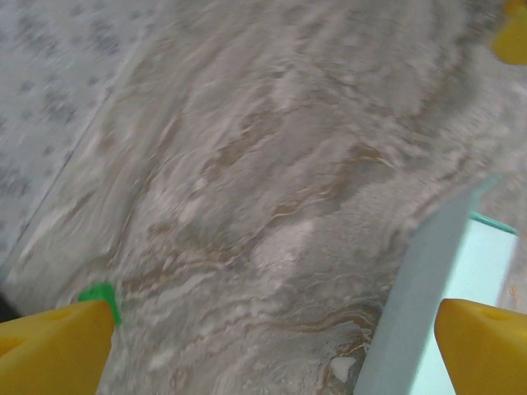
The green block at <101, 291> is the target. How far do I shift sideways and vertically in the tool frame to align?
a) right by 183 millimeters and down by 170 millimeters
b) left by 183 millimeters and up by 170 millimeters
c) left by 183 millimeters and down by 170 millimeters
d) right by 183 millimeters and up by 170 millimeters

c)

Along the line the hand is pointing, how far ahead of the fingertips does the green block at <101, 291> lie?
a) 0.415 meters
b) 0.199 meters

b)

